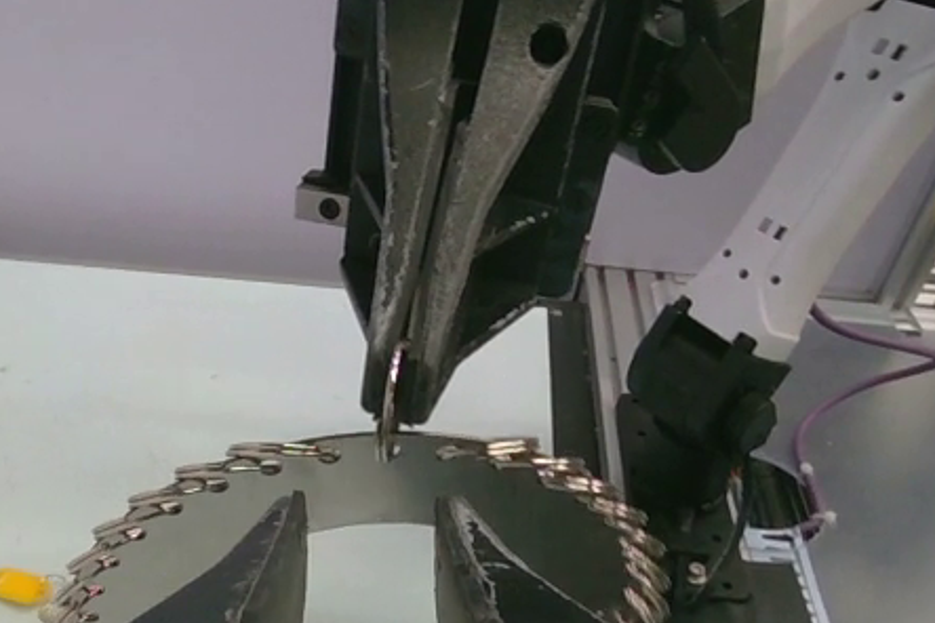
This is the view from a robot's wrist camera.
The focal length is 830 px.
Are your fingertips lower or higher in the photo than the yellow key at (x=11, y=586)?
The fingertips are higher in the photo.

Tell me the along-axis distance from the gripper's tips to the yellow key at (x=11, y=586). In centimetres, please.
About 16.6cm along the axis.

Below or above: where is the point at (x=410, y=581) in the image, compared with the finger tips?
In the image, the point at (x=410, y=581) is below the finger tips.

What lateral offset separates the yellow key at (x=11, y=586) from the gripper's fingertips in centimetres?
About 22.9cm to the left.

